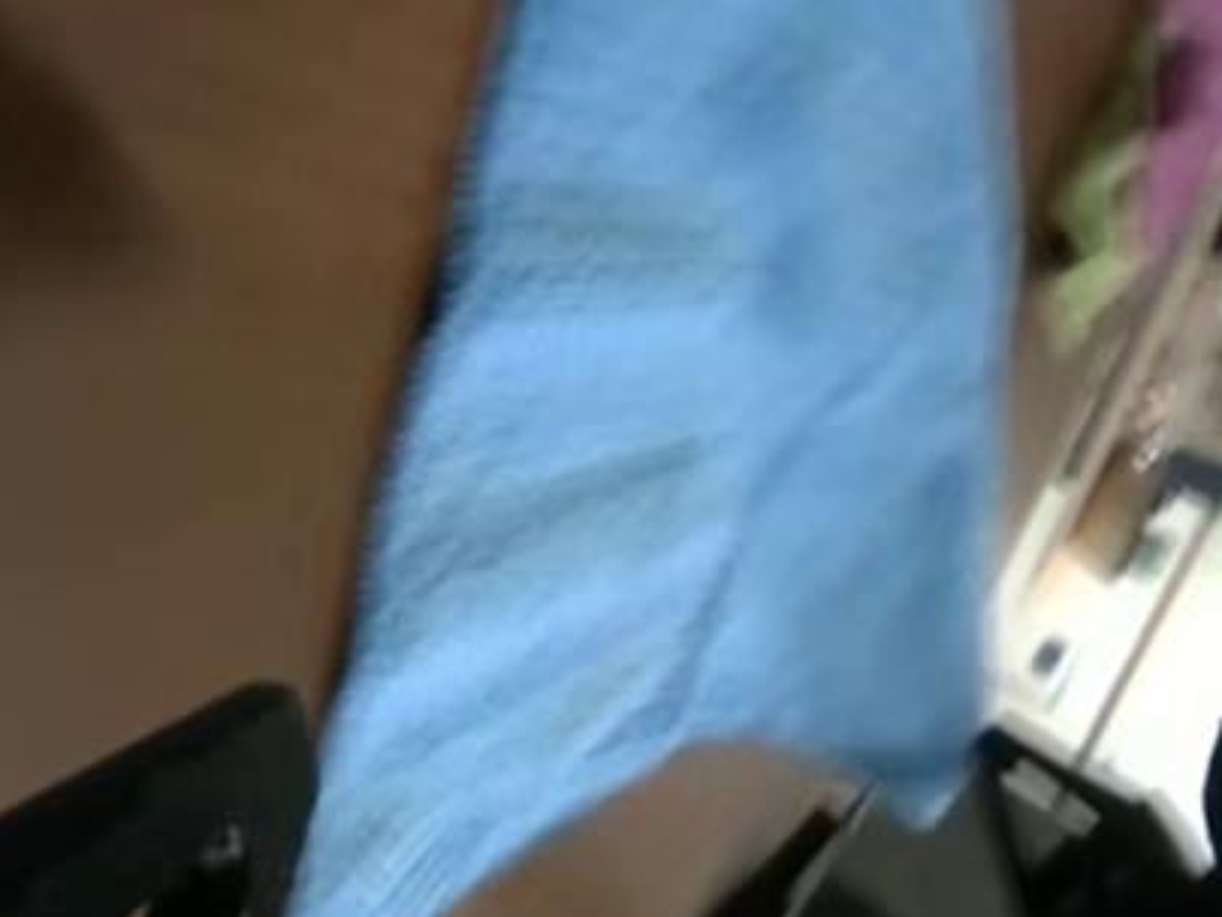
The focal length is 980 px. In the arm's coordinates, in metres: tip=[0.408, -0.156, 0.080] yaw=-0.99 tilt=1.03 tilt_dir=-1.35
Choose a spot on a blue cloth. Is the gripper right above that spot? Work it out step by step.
Blue cloth: at (677, 544)
Where the gripper would land: (172, 384)
Gap right in the picture ≈ 0.095 m
Gap up in the picture ≈ -0.134 m
Picture right, in the arm's axes = (cos(yaw), sin(yaw)) = (cos(-0.99), sin(-0.99)) = (0.549, -0.836)
Picture up, in the arm's axes = (-sin(yaw), cos(yaw)) = (0.836, 0.549)
Move = gap right × picture right + gap up × picture up = 0.095 × (0.549, -0.836) + (-0.134) × (0.836, 0.549) = (-0.060, -0.153) m
Goal = tip + move = (0.408, -0.156) + (-0.060, -0.153) = (0.348, -0.309) m
Distance to move = √((-0.060)² + (-0.153)²) = 0.164 m
Lined up (within 0.02 m)? 0.164 ≥ 0.02, so no
